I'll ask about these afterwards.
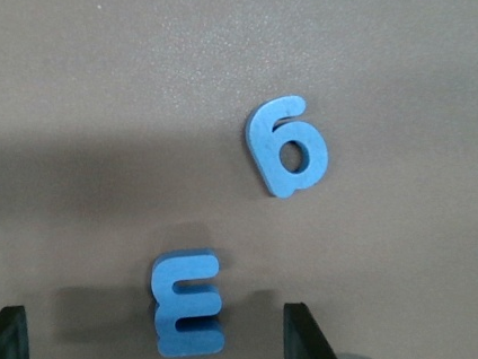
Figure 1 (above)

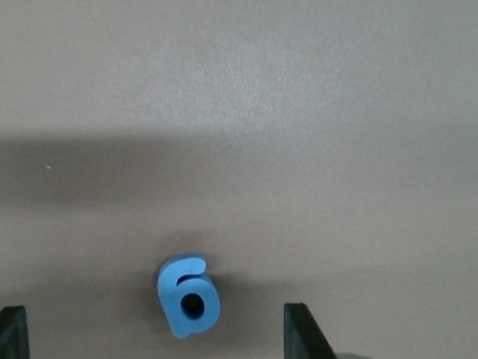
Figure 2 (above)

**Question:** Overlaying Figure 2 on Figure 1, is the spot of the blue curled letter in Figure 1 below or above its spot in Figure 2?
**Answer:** above

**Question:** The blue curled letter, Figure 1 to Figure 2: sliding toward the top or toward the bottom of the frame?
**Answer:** toward the bottom

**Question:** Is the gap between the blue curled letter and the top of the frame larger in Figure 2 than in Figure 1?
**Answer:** yes

